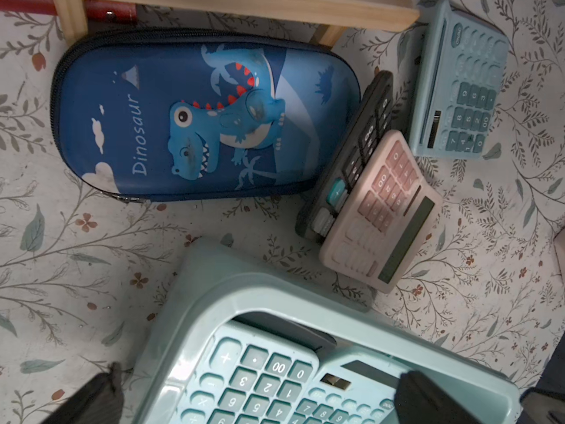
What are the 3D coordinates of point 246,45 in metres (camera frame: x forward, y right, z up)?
(0.202, -0.026, 0.107)

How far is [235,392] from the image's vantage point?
7.77 inches

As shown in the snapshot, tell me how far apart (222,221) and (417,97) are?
20.2 cm

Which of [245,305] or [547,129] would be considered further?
[547,129]

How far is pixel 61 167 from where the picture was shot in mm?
200

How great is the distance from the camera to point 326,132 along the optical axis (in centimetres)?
24.6

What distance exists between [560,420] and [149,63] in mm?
358

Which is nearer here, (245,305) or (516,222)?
(245,305)

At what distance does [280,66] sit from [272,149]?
0.055m

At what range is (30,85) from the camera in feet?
0.601

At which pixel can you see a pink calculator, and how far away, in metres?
[380,213], 0.276 metres

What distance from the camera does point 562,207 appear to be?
0.480 meters

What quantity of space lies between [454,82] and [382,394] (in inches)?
11.43

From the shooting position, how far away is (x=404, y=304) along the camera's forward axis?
39.1 cm

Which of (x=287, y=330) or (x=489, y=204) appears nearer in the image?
(x=287, y=330)

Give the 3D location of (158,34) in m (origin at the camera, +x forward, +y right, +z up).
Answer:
(0.185, -0.080, 0.107)

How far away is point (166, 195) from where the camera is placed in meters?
0.208

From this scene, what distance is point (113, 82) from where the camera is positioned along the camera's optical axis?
0.178m
